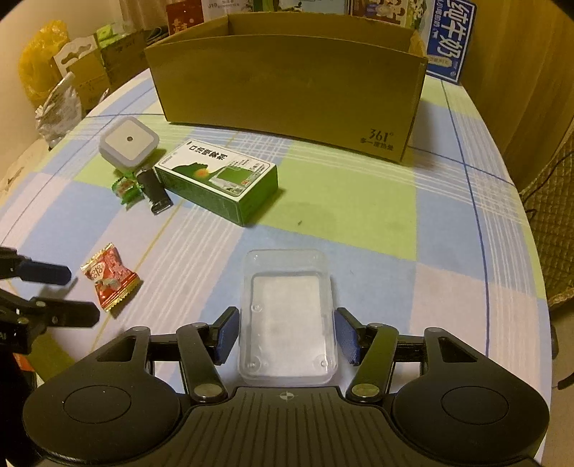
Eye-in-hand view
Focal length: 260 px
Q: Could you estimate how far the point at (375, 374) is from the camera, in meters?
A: 0.065 m from the camera.
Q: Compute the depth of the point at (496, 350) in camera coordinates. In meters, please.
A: 0.155 m.
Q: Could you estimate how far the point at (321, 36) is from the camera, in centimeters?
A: Approximately 33.6 cm.
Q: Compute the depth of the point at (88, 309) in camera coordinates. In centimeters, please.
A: About 13.9 cm.
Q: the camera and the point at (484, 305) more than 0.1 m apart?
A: Yes
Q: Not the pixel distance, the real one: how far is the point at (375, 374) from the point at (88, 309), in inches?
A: Roughly 6.8 in.
